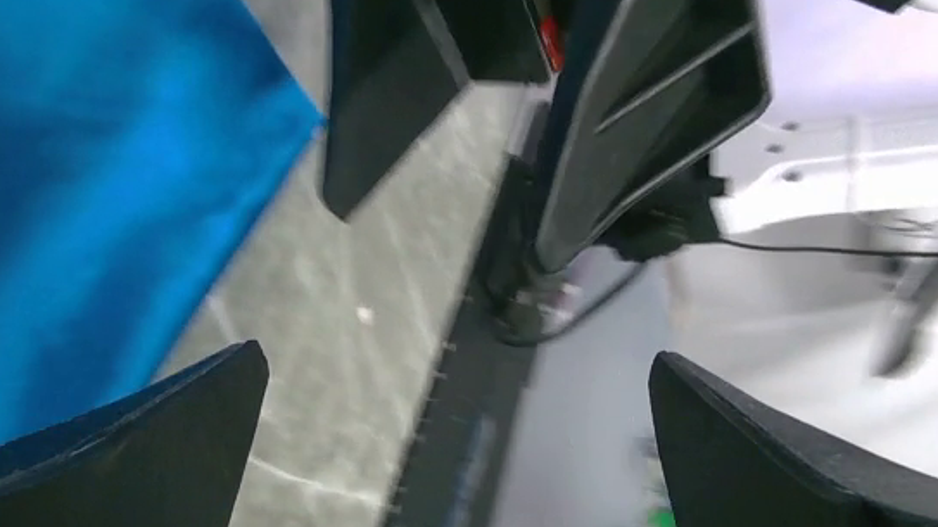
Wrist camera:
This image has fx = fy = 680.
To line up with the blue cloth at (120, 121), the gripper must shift left.
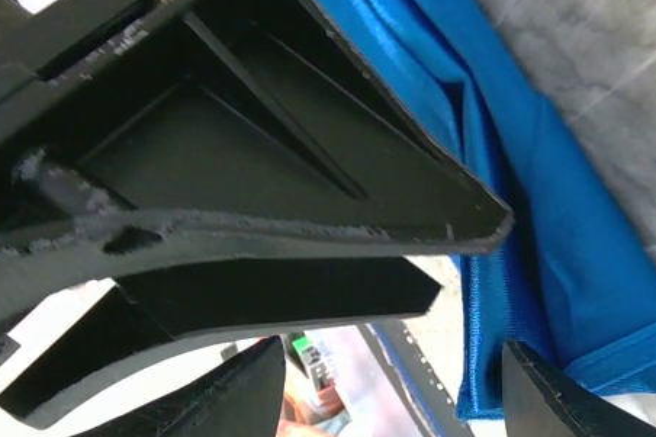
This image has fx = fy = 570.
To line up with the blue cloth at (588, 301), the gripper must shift right.
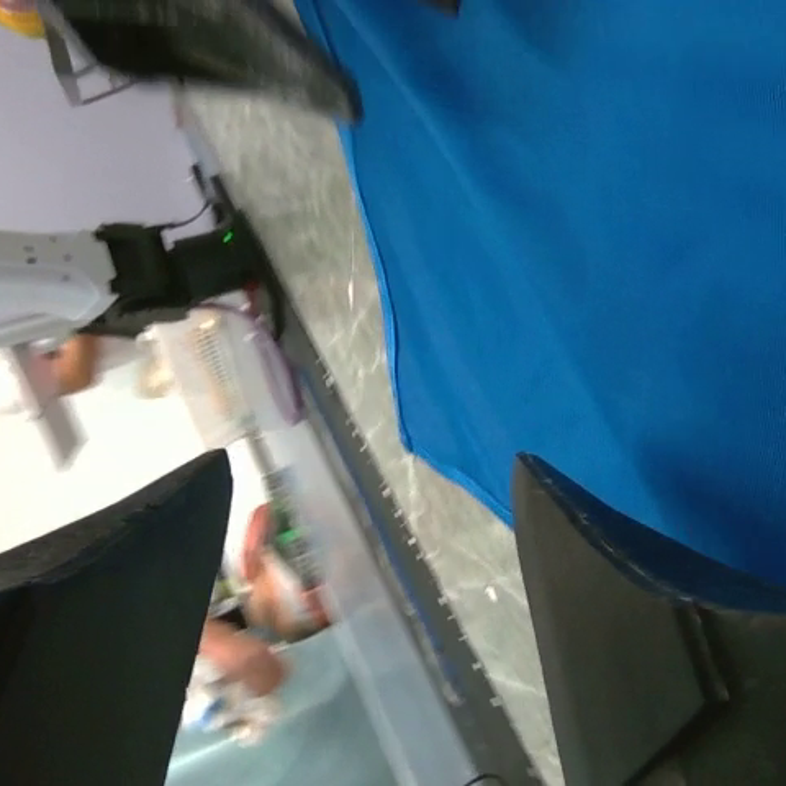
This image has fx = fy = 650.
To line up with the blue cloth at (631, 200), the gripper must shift right.
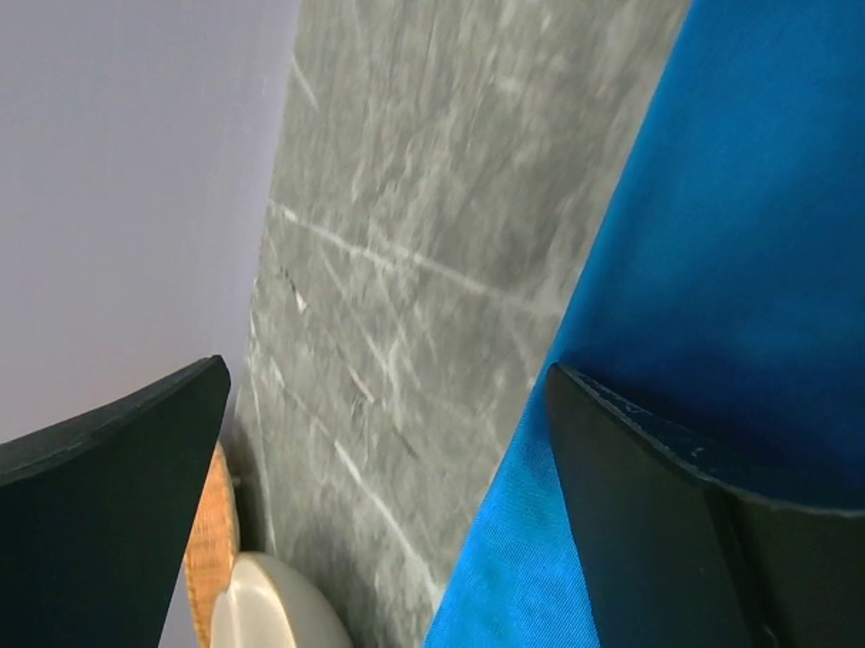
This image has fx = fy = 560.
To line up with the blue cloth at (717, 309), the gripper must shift right.
